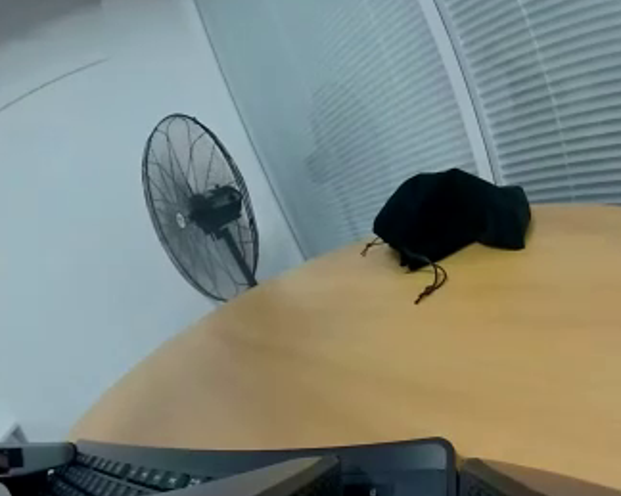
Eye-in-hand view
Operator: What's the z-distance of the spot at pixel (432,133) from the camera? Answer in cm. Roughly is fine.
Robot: 66 cm or so.
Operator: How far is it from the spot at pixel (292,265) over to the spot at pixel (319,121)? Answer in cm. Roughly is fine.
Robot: About 76 cm.
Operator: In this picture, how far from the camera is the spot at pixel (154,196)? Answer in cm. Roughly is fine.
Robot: Estimated at 126 cm.
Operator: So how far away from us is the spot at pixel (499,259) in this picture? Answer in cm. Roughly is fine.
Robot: It's roughly 29 cm from the lens.
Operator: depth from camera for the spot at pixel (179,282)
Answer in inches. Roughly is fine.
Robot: Around 58 in.
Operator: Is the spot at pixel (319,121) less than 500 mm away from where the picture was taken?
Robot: No
